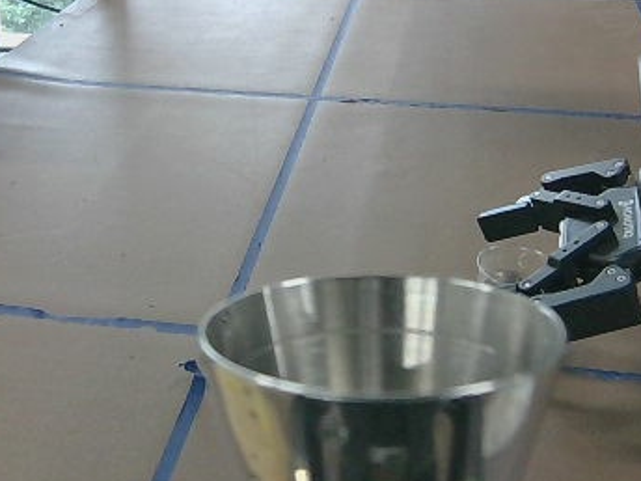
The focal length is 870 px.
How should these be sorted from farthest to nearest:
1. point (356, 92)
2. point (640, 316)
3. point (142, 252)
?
point (356, 92), point (142, 252), point (640, 316)

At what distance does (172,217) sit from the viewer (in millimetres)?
734

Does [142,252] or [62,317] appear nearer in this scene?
[62,317]

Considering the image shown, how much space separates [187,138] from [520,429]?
614mm

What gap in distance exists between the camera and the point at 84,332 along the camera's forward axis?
1.999 ft

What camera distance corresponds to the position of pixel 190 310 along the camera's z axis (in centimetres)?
62.9

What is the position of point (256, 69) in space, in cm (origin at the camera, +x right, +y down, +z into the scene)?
(-7.5, -20.0, 100.3)

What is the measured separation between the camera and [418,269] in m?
0.672

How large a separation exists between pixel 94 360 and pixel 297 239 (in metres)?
0.197

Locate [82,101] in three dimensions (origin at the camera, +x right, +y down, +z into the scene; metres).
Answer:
(-0.258, -0.151, 0.929)

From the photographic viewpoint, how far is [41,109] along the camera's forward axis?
3.005ft

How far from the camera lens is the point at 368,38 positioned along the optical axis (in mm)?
1091

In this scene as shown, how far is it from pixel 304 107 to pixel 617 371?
1.517 ft

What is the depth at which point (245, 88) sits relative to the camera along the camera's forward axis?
957 millimetres

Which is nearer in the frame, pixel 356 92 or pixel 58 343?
pixel 58 343

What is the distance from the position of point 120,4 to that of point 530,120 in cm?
62.9

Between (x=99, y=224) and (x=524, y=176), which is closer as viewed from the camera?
(x=99, y=224)

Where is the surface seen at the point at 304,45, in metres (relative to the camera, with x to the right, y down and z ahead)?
(-0.020, -0.243, 1.066)

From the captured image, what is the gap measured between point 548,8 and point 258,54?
0.429 metres

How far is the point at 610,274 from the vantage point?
50.2 cm

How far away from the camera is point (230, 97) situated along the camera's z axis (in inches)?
36.93

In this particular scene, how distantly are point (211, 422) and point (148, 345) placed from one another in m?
0.087

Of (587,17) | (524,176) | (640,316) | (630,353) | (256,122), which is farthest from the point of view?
(587,17)
